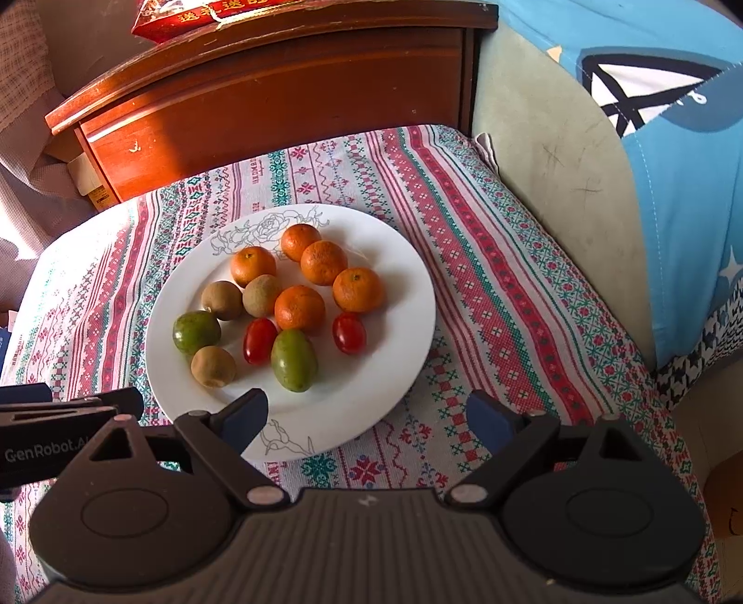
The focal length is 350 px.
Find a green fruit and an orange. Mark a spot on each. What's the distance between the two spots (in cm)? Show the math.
Green fruit: pixel (292, 353), depth: about 18.6 cm
Orange: pixel (323, 260), depth: about 22.2 cm
Offset in the image plane: about 5.7 cm
Depth offset = 22.2 - 18.6 = 3.6 cm
Straight-line distance = sqrt(offset in the image plane^2 + depth offset^2) = sqrt(5.7^2 + 3.6^2) = 6.7 cm
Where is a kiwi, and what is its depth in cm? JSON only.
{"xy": [220, 298], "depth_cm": 21.7}
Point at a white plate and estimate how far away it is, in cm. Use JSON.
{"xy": [354, 390], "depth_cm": 19.3}
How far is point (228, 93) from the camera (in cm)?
27.9
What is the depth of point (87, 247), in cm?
30.5
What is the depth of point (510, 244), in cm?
24.6
